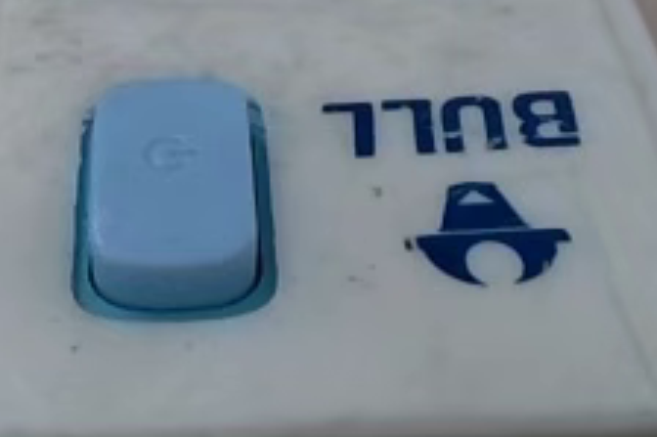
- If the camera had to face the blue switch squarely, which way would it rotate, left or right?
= left
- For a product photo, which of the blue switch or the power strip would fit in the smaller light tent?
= the blue switch
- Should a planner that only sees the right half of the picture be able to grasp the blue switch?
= no
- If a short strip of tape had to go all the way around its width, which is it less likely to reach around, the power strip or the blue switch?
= the power strip
